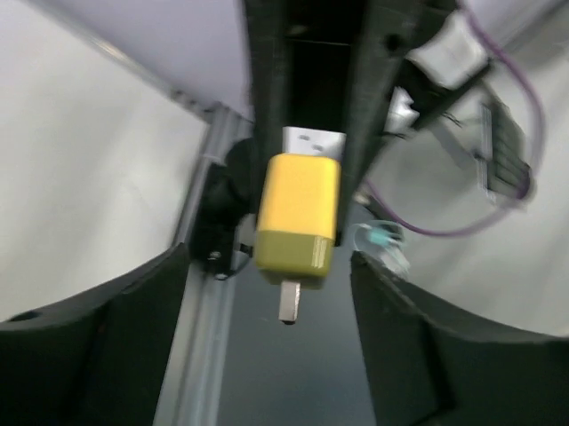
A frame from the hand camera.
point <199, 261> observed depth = 45 cm
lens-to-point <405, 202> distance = 100 cm
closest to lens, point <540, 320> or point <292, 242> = point <292, 242>
